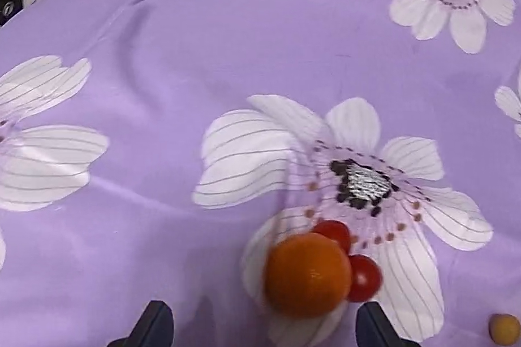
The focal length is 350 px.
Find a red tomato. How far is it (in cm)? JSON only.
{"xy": [335, 226], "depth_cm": 20.5}
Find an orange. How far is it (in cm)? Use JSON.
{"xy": [306, 269], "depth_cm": 16.3}
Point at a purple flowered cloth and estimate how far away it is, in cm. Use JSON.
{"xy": [278, 50], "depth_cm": 32.6}
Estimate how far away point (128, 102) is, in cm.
22.9
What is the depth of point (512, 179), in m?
0.326
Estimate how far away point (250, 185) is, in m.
0.201
